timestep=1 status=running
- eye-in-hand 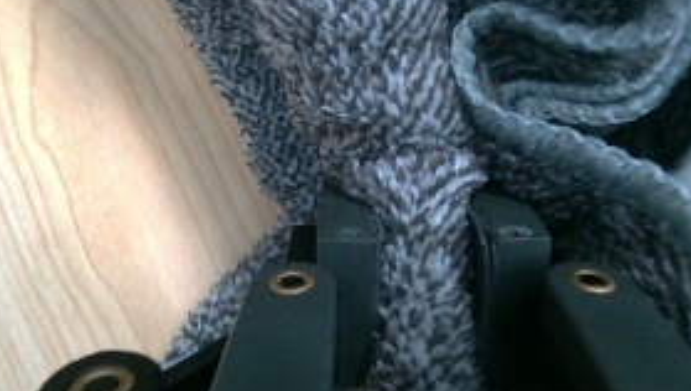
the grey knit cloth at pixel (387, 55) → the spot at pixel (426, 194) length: 2.2cm
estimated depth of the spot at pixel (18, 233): 11.1cm
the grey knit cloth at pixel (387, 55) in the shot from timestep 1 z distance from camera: 8.0cm
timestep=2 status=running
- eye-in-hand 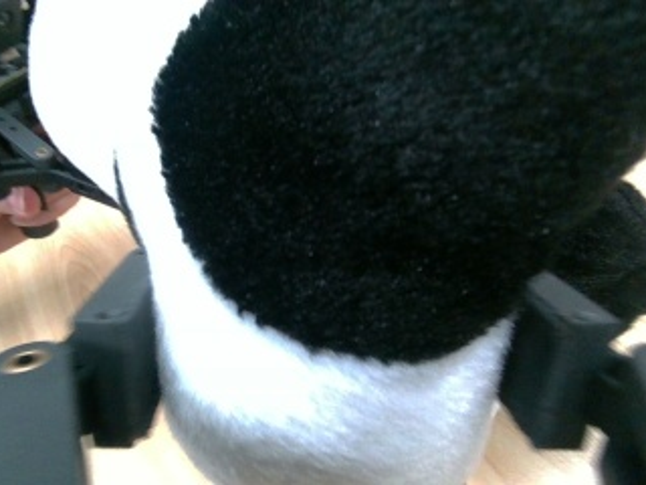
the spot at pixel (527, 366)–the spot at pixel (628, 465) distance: 1.8cm
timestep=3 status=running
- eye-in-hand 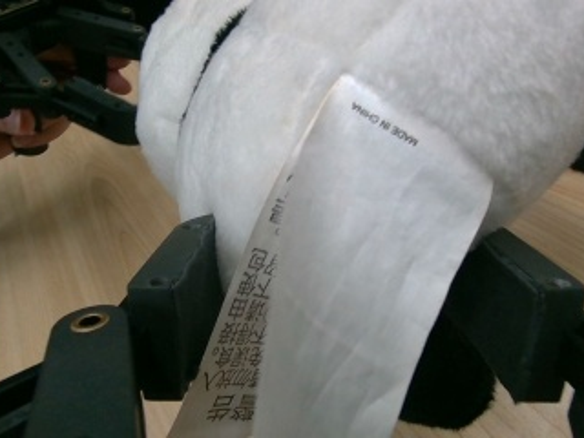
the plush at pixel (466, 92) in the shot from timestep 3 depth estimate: 7.7cm
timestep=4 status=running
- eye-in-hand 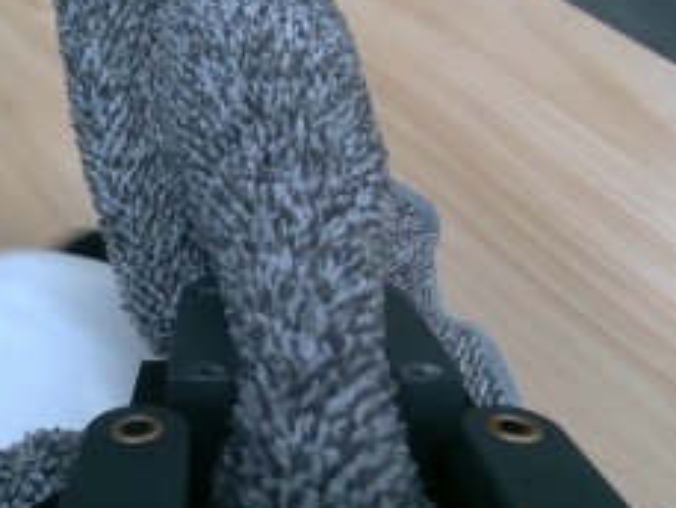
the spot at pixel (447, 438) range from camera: 7.7cm
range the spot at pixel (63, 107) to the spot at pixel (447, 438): 30.6cm
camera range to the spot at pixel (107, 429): 6.8cm
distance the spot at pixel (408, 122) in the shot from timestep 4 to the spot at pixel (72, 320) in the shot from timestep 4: 19.9cm
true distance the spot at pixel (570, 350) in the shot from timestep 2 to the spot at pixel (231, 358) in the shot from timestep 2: 5.3cm
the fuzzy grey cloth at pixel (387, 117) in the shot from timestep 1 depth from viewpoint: 8.2cm
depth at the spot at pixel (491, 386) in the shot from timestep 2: 7.8cm
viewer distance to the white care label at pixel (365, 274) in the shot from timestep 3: 6.9cm
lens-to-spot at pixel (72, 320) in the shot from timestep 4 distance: 18.1cm
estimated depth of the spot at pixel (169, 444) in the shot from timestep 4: 6.7cm
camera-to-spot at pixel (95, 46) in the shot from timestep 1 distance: 12.3cm
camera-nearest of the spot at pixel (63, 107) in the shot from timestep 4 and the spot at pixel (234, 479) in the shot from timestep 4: The spot at pixel (234, 479) in the shot from timestep 4
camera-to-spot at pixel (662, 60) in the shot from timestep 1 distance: 7.9cm
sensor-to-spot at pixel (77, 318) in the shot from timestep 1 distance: 10.9cm
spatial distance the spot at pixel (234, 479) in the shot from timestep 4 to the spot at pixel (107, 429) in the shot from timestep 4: 1.6cm
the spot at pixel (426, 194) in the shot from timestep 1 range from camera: 8.1cm
